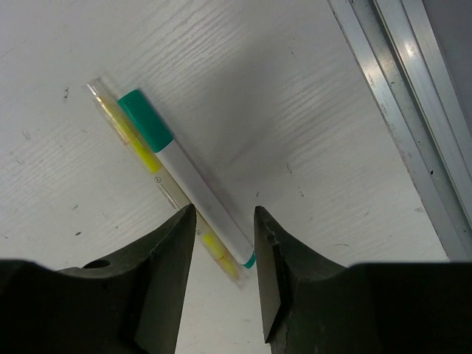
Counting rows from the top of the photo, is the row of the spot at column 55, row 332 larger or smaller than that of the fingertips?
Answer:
larger
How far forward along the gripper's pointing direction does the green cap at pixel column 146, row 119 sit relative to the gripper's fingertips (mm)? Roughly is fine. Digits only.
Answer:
31
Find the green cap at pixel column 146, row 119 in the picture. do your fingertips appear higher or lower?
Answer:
lower
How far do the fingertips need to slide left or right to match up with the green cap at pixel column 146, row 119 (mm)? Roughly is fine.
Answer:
left: 38
